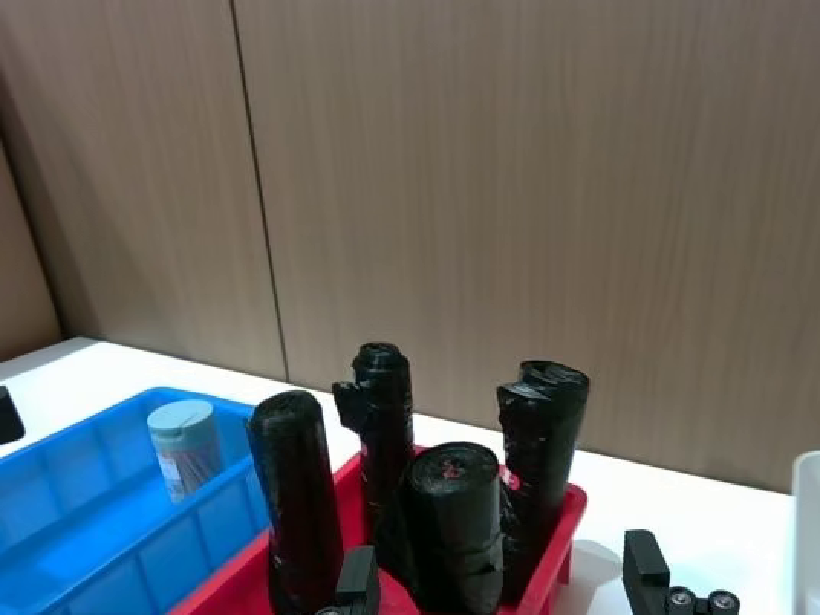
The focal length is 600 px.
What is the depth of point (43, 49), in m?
0.69
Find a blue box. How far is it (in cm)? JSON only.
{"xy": [100, 485], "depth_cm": 51.4}
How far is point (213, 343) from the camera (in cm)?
76.6
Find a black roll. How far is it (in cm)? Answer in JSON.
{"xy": [286, 436], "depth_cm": 31.9}
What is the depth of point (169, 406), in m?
0.50
